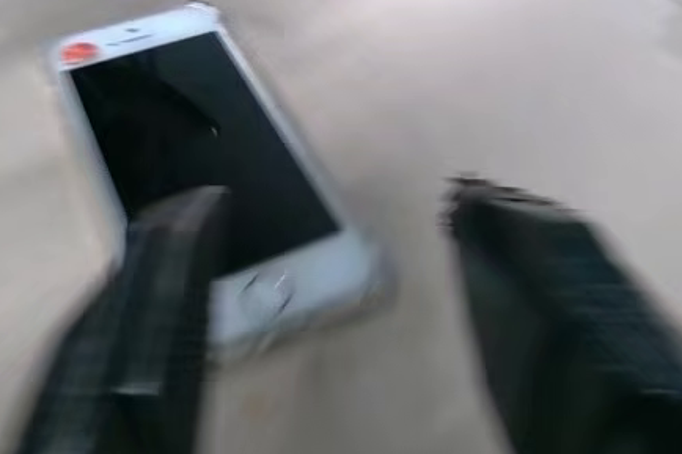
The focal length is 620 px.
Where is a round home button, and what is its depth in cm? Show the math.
Location: (269, 292)
Endpoints: (246, 315), (288, 273)
Size in the image = √((288 - 246)² + (315 - 273)²) = 59 px
Real size ≈ 1.4 cm
Distance from the camera = focal length × real size / size in the image = 620 × 1.4 / 59 = 14.7 cm
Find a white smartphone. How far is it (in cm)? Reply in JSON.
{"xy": [178, 57], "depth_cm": 19.6}
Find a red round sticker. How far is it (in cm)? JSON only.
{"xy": [80, 52], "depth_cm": 19.7}
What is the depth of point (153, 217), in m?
0.084
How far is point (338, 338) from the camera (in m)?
0.136
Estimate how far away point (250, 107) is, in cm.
18.2
